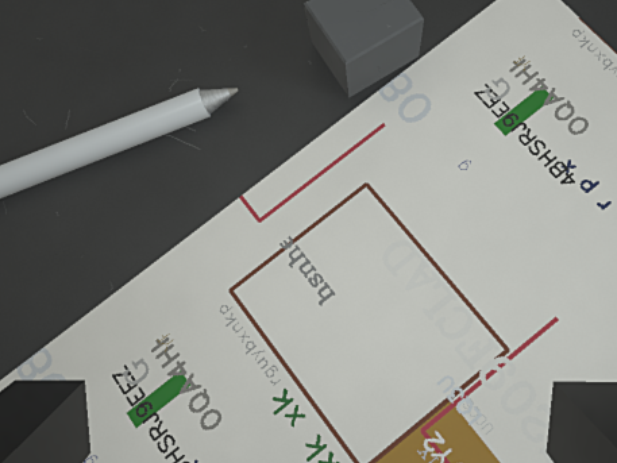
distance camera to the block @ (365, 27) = 18.8 cm
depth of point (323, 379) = 18.8 cm
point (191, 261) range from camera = 20.5 cm
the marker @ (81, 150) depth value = 20.9 cm
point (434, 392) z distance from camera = 18.2 cm
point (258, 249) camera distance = 20.2 cm
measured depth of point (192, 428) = 19.0 cm
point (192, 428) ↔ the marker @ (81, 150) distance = 11.7 cm
